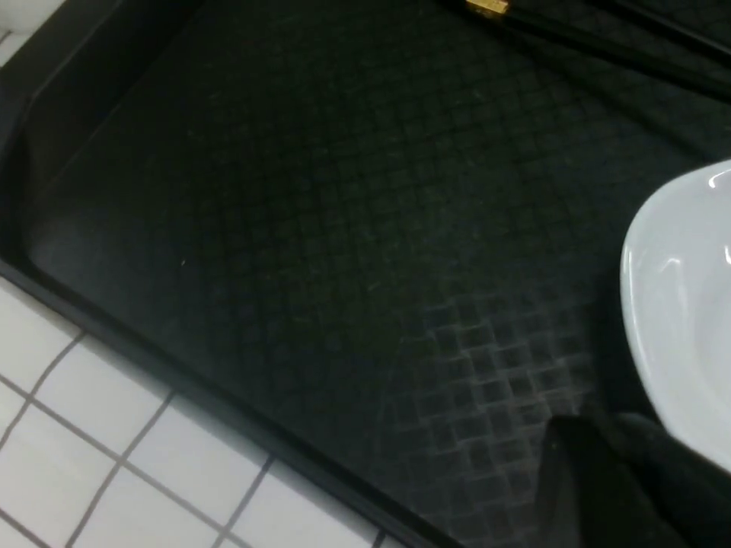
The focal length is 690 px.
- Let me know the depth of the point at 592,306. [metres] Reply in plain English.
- From the viewpoint of this photo, the point at 592,306 is 0.254m away.
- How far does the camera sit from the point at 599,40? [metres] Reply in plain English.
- The point at 599,40 has a depth from the camera of 0.296m.
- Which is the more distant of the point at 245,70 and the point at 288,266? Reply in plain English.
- As for the point at 245,70 and the point at 288,266, the farther away is the point at 245,70.
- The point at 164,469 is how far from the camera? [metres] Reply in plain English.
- The scene depth at the point at 164,469 is 0.252m.
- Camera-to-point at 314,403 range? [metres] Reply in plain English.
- The point at 314,403 lies at roughly 0.253m from the camera.
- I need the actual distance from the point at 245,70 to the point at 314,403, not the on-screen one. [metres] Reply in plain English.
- In the real scene, the point at 245,70 and the point at 314,403 are separated by 0.166m, point to point.
